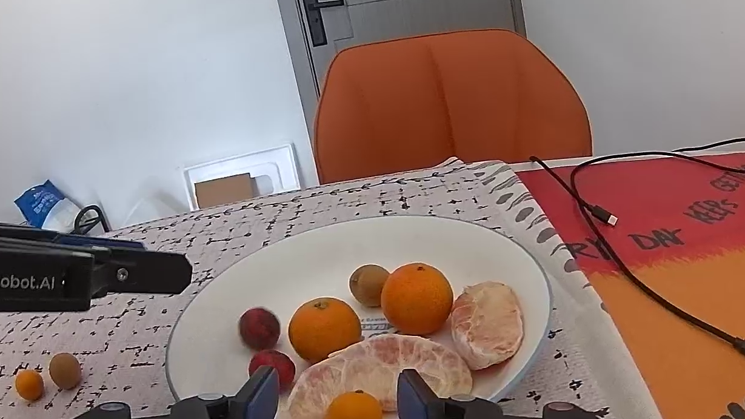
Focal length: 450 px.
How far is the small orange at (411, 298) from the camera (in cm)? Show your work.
Physical size ≈ 3.9 cm
Edges: (381, 295), (453, 302)
Size in pixels = √((453 − 381)² + (302 − 295)²) = 72 px
Depth = focal length × physical size ÷ size in pixels = 450 × 3.9 ÷ 72 = 24.4 cm
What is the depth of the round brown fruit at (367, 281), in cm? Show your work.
Physical size ≈ 2.5 cm
Edges: (361, 303), (373, 264)
Size in pixels = √((373 − 361)² + (303 − 264)²) = 41 px
Depth = focal length × physical size ÷ size in pixels = 450 × 2.5 ÷ 41 = 27.4 cm
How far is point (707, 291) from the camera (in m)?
0.227
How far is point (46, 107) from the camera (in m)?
1.626
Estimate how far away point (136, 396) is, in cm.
25.6
